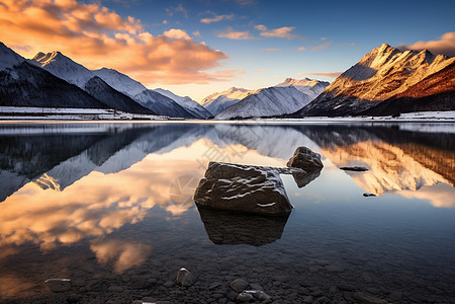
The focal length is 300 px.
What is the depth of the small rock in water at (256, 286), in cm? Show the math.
Endpoints: (249, 285), (262, 287)
Physical size ≈ 28.8 cm
Apparent size = √((262 - 249)² + (287 - 285)²) = 13 px
Distance = focal length · physical size / apparent size = 300 · 28.8 / 13 = 664.6 cm
